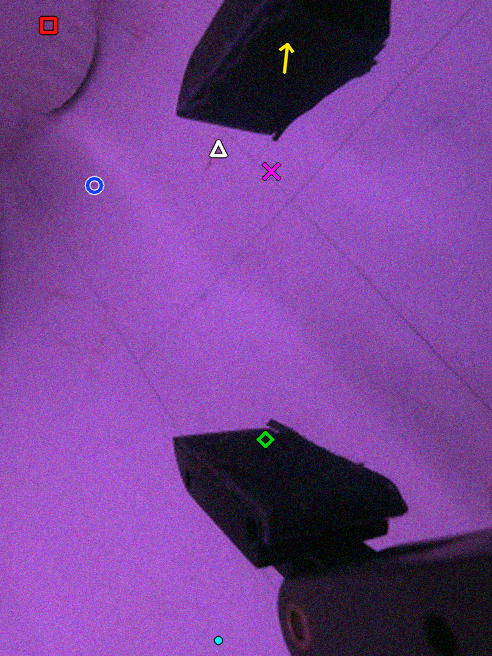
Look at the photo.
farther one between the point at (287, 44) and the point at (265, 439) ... point at (265, 439)
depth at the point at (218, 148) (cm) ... 17.4
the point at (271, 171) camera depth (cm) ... 16.2
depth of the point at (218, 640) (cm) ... 16.4
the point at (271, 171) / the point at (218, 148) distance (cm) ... 2.8
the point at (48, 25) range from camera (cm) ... 18.0
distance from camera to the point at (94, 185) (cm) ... 20.7
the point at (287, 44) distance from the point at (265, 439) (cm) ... 8.1
